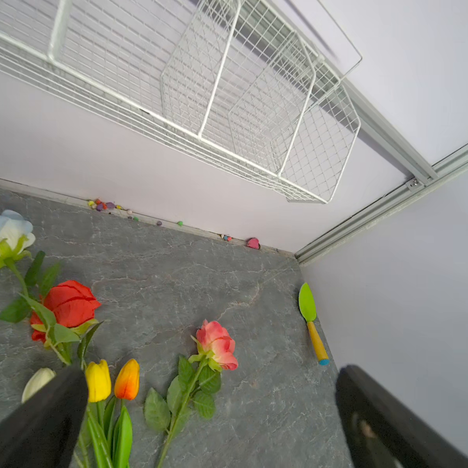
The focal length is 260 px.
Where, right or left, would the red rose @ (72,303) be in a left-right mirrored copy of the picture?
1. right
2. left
1. right
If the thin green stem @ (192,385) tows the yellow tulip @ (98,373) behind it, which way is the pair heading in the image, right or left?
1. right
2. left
1. right
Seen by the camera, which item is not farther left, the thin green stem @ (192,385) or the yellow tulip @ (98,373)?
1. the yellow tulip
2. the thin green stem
2. the thin green stem
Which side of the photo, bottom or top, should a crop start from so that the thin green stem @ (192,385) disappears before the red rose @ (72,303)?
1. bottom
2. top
1. bottom
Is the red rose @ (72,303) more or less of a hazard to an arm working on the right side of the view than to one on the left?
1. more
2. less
2. less
